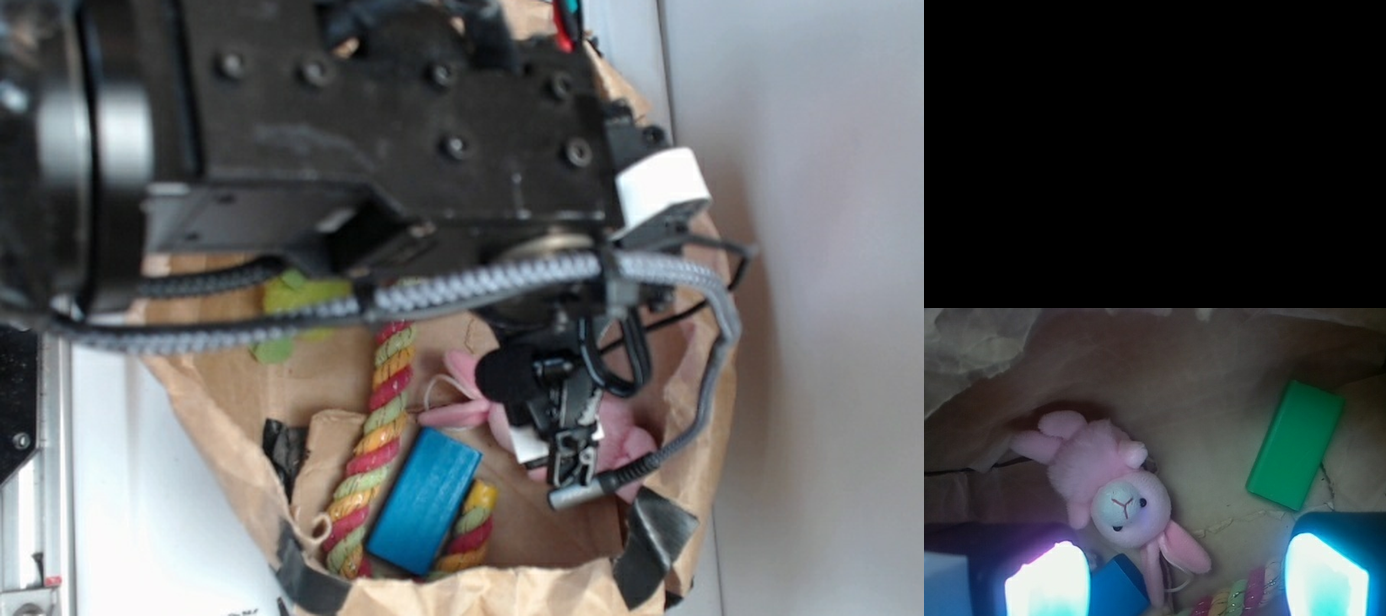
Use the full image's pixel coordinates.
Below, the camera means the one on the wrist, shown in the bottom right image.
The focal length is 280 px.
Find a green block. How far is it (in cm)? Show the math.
Position in the image: (1296, 442)
Edges: (1271, 501), (1318, 389)
Size in pixels = √((1318 − 1271)² + (501 − 389)²) = 121 px
Physical size ≈ 5.9 cm
Depth = focal length × physical size ÷ size in pixels = 280 × 5.9 ÷ 121 = 13.7 cm
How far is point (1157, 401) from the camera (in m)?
0.15
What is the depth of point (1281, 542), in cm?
14.7
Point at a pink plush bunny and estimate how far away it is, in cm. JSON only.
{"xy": [1115, 486], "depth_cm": 11.7}
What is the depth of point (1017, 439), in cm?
12.2
